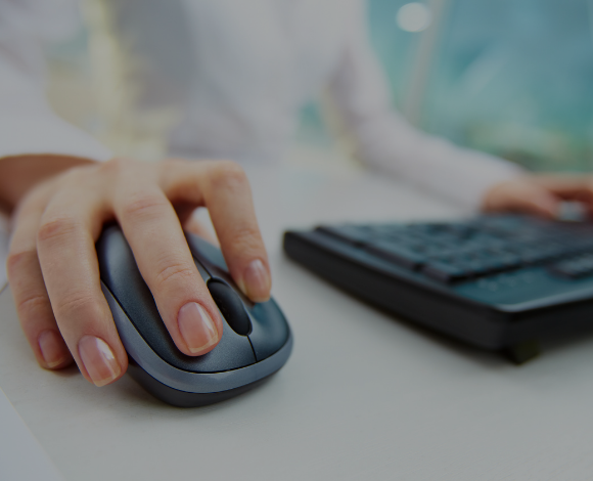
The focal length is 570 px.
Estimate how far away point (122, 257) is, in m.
0.215
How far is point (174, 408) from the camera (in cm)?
19.2
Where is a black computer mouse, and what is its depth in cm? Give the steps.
Location: (156, 348)
Edges: (101, 276), (269, 375)
Span in the image = sqrt((269 - 101)**2 + (375 - 276)**2) = 195 px
True span ~ 6.8 cm
Depth = focal length * true span / span in the image = 570 * 6.8 / 195 = 19.9 cm
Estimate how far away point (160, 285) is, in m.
0.199
